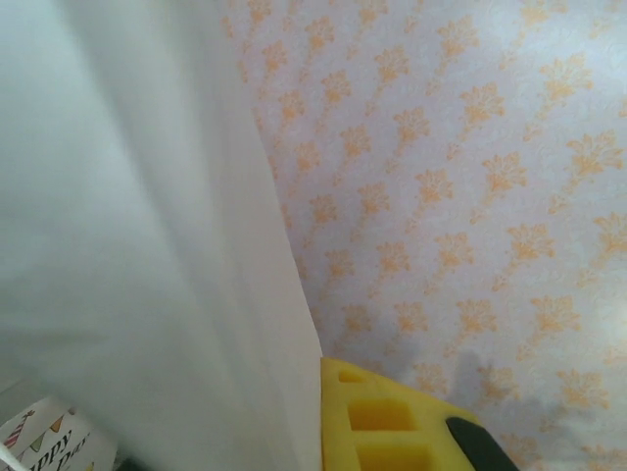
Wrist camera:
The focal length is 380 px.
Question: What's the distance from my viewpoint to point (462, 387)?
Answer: Point (462, 387) has a depth from the camera of 542 mm.

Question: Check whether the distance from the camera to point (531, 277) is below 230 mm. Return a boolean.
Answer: False

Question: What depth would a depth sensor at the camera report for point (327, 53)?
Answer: Looking through the camera, point (327, 53) is about 608 mm away.

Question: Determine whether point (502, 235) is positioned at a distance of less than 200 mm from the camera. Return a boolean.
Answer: False

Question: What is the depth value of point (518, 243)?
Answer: The depth of point (518, 243) is 485 mm.

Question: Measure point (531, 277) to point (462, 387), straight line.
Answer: The distance separating point (531, 277) and point (462, 387) is roughly 186 mm.

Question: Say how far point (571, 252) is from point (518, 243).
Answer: distance from point (571, 252) to point (518, 243) is roughly 58 mm

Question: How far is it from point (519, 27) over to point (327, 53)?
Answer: The real-world distance between point (519, 27) and point (327, 53) is approximately 275 mm.

